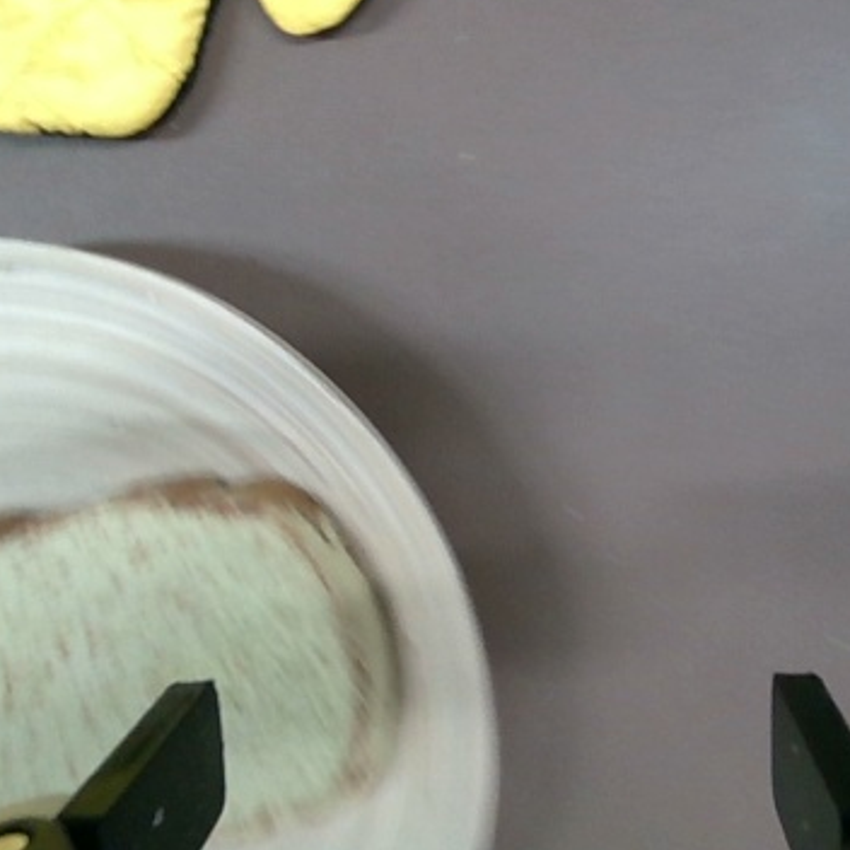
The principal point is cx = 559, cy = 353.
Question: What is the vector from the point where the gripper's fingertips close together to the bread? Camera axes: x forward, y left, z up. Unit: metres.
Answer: [0.104, 0.136, -0.018]

